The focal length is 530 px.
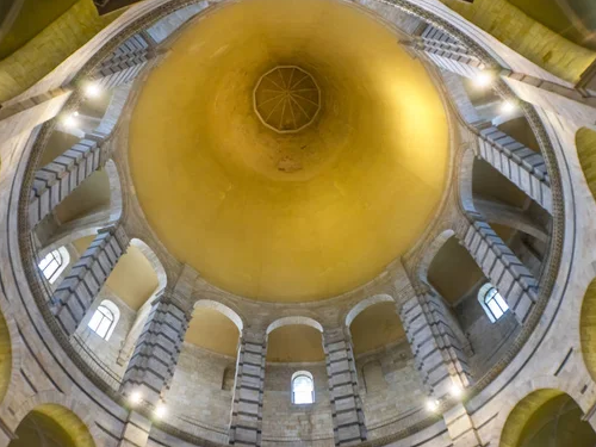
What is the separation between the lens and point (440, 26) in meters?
10.9

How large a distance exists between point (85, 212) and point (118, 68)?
773 centimetres

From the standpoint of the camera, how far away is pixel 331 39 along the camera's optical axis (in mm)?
20230

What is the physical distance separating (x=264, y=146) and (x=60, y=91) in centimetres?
1410

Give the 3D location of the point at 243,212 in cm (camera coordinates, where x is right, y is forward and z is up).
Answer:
(-221, 2158, 44)

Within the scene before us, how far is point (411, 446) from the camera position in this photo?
507 inches

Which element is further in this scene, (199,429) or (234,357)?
(234,357)

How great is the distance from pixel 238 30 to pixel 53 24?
38.9ft

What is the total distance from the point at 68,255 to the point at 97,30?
12.0m

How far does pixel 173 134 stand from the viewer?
20.0 metres

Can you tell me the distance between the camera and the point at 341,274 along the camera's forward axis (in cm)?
2047

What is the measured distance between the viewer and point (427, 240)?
62.0 feet

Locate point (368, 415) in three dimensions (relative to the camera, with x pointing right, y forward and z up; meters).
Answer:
(2.50, 18.88, -6.77)

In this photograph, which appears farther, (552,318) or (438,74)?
(438,74)

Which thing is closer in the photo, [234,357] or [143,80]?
[143,80]

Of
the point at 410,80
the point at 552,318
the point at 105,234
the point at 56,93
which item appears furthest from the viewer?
the point at 410,80

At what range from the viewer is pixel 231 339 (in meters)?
21.5

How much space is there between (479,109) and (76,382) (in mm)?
14775

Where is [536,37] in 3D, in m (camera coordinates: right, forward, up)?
(3.82, 8.57, 2.97)

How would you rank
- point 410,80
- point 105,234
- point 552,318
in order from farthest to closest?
point 410,80 → point 105,234 → point 552,318

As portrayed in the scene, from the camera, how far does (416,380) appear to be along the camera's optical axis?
62.8ft

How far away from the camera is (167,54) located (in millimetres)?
17798

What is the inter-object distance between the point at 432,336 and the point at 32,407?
10302 millimetres
